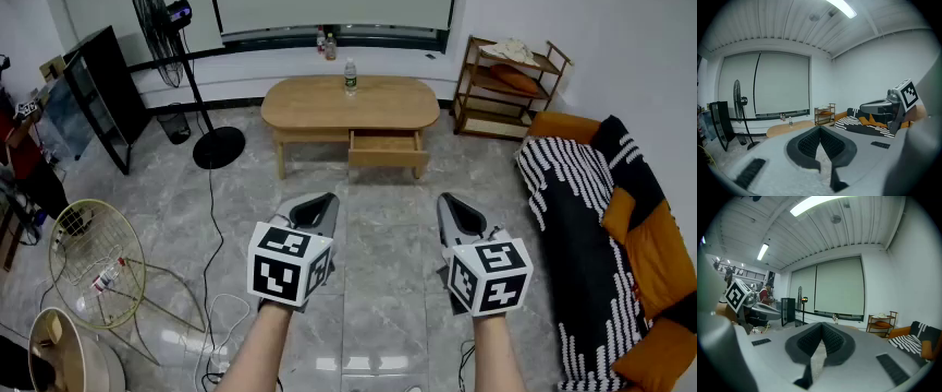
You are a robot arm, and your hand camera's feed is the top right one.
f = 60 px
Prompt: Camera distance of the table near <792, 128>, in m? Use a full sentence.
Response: In camera coordinates, the table near <792, 128> has a depth of 1.04 m.

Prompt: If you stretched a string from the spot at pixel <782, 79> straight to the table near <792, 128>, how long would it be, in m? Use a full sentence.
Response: Between the spot at pixel <782, 79> and the table near <792, 128>, the distance is 1.42 m.

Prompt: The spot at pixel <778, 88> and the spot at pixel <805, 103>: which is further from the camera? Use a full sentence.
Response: Comparing the spot at pixel <778, 88> with the spot at pixel <805, 103>, the object at greater depth is the spot at pixel <805, 103>.

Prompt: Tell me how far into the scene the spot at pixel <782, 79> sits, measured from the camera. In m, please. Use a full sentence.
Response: Measured from the camera, the spot at pixel <782, 79> is 1.53 m away.

